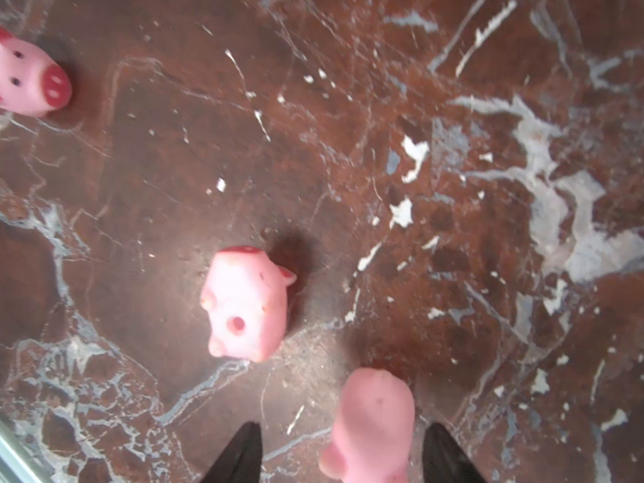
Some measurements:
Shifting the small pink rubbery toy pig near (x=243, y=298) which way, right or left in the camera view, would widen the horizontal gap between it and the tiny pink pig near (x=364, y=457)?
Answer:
Left
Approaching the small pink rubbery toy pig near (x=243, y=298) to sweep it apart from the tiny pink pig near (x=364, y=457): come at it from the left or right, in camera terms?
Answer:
Right
